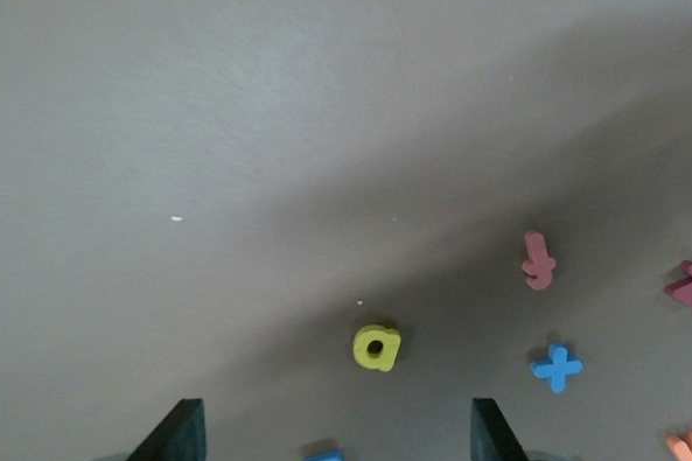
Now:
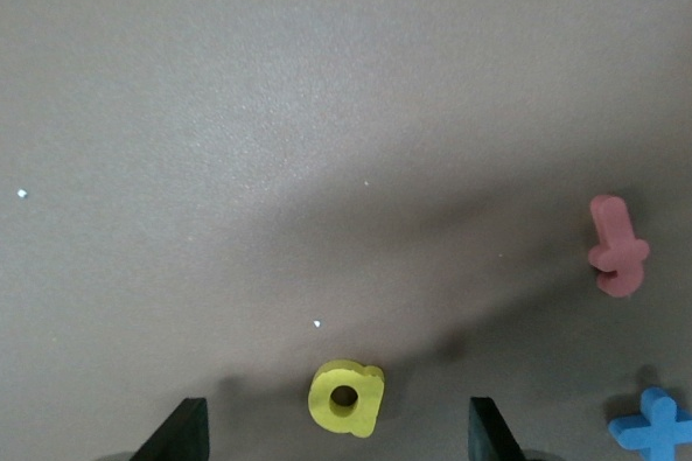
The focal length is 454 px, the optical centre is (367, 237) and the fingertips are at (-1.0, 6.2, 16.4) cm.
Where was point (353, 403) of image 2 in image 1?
[380, 350]
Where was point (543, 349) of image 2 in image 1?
[494, 319]
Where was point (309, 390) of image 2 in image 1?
[354, 343]
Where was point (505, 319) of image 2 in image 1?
[473, 301]
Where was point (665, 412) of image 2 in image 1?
[561, 356]
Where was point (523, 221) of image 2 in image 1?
[485, 243]
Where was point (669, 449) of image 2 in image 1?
[562, 377]
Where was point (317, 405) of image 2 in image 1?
[359, 352]
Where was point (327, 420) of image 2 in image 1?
[364, 361]
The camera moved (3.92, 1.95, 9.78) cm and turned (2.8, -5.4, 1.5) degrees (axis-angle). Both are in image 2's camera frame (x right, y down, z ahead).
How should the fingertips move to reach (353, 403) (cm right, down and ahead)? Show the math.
In image 1: (380, 350)
Lens distortion: small
Corrected for the turn = (380, 350) rotated by (-2.8, 5.4, -1.5) degrees = (427, 374)
Disparity in x = 427 − 353 = 74 px
Pixels from centre = 427 − 367 = 60 px
Depth = (focal length × move right − pixels from centre × move ahead) / disparity = (454 × 3.92 − 60 × 9.78) / 74 = (1779.68 − 586.8) / 74 = 1192.88 / 74 = 16.1 cm
Right of the camera = (x − centre x) × depth / focal length = (353 − 367) × 16.1 / 454 = -0.5 cm
Down from the camera = (y − centre y) × depth / focal length = (403 − 237) × 16.1 / 454 = 5.9 cm
From the fingertips = (right, down, depth) − fingertips = (-0.5, 5.9, 16.1) − (-1.0, 6.2, 16.4) = (0.5, -0.3, -0.3) cm
Is that point where the fingertips would close? yes
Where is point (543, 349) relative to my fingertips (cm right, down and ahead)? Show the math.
In image 1: (494, 319)
Lens distortion: small
Corrected for the turn = (494, 319) rotated by (-2.8, 5.4, -1.5) degrees = (546, 341)
Disparity in y = 341 − 349 = -8 px, too small to triangulate
Depth by eye ≈ 16.0 cm
Right of the camera = (x − centre x) × depth / focal length = (543 − 367) × 16.0 / 454 = 6.2 cm
Down from the camera = (y − centre y) × depth / focal length = (349 − 237) × 16.0 / 454 = 3.9 cm
From the fingertips = (right, down, depth) − fingertips = (6.2, 3.9, 16.0) − (-1.0, 6.2, 16.4) = (7.2, -2.3, -0.4) cm
Is that point where the fingertips would close? no
